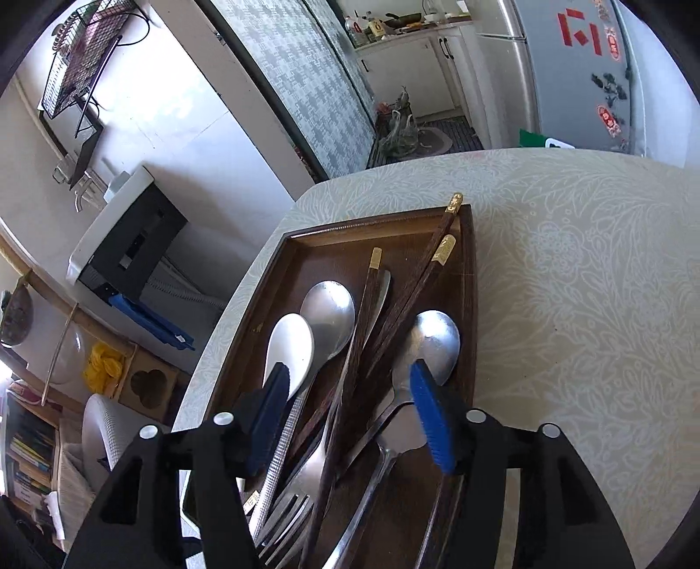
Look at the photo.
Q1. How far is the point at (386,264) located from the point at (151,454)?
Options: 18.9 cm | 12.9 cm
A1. 18.9 cm

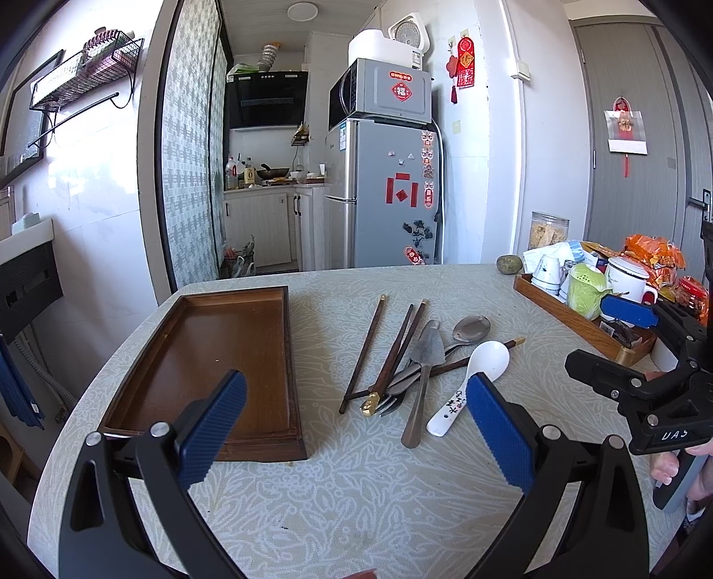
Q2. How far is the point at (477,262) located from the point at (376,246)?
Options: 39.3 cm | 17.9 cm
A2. 39.3 cm

